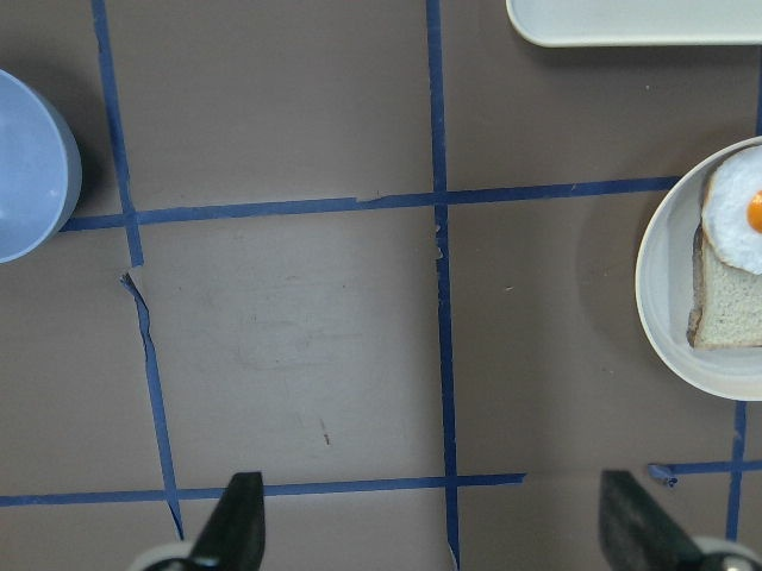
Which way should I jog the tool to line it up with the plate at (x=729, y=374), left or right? right
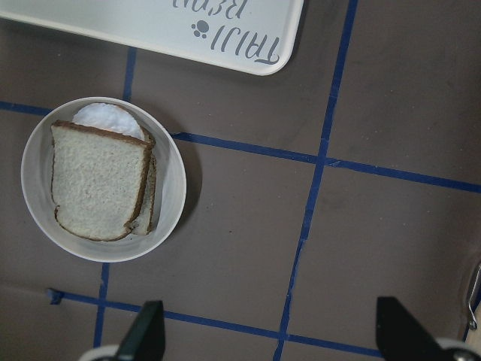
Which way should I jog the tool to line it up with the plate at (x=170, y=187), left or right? left
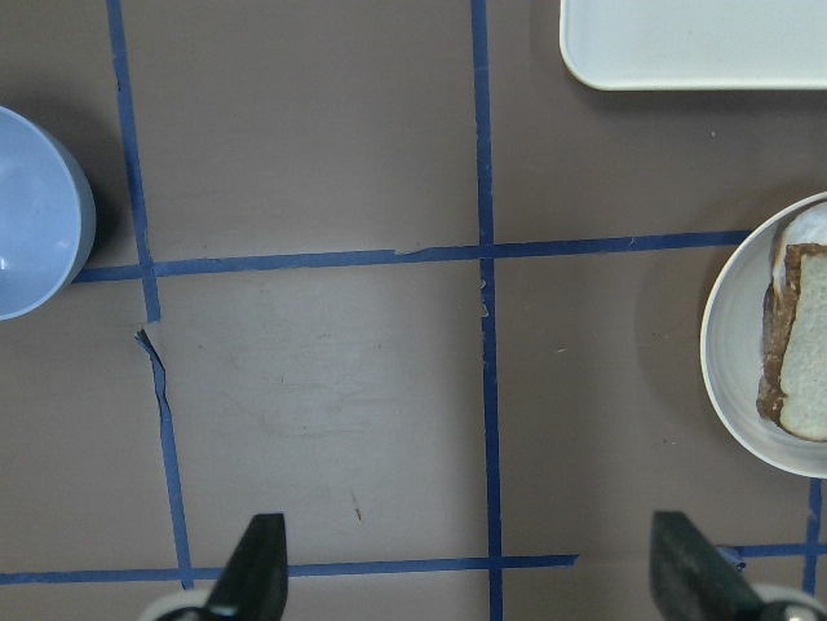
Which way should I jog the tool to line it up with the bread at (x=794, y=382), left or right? right
